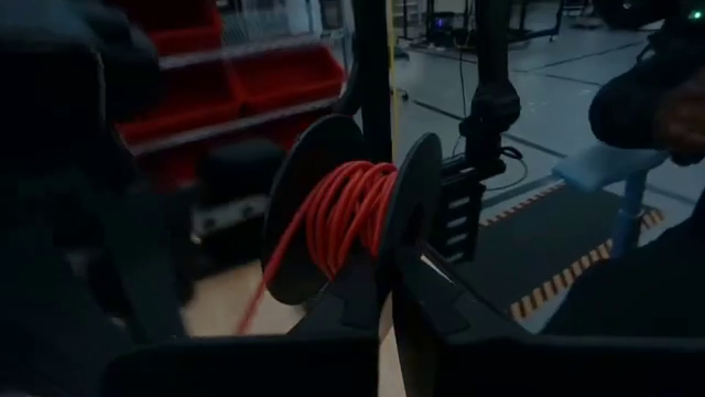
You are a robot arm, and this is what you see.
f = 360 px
Find the depth of point [480, 324].
1: 109mm
2: 193mm
3: 343mm
4: 61mm
4
Find the depth of point [489, 55].
1: 218mm
2: 362mm
3: 997mm
4: 601mm
4
Find the depth of point [419, 294].
1: 132mm
2: 75mm
3: 235mm
4: 42mm
2
Find the depth of point [283, 202].
1: 106mm
2: 476mm
3: 225mm
4: 1010mm
1
